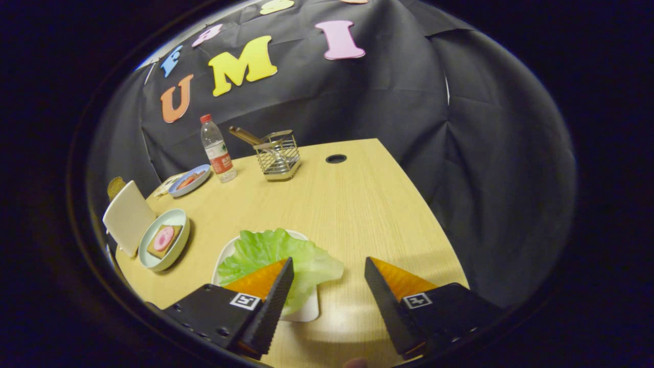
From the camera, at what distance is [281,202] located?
302 mm

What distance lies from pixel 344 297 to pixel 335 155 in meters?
0.409

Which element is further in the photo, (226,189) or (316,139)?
(316,139)

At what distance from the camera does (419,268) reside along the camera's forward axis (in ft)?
0.471

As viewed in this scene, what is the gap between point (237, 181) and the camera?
423 millimetres

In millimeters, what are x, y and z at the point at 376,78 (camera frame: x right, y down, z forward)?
(185, -516, 521)

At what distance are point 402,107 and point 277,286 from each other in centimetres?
76.5

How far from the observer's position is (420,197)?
0.252 metres

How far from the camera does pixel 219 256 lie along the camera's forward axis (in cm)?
16.8

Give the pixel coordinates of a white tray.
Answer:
(306,309)

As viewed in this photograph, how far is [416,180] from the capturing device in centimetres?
78.2

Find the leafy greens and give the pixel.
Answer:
(276,255)

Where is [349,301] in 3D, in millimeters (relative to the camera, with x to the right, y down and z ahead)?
(18, 133, 126)

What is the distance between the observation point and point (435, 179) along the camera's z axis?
0.755 m

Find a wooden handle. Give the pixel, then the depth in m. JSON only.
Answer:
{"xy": [245, 137], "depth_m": 0.286}

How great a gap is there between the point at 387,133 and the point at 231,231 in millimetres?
704

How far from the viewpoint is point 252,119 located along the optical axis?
2.039 ft

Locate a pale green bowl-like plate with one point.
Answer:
(176,220)

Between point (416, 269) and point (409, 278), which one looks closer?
point (409, 278)

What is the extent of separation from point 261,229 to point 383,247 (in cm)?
18.7

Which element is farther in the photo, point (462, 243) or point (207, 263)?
point (462, 243)

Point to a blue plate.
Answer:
[189,180]

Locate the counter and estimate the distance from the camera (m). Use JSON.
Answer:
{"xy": [357, 205], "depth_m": 0.263}
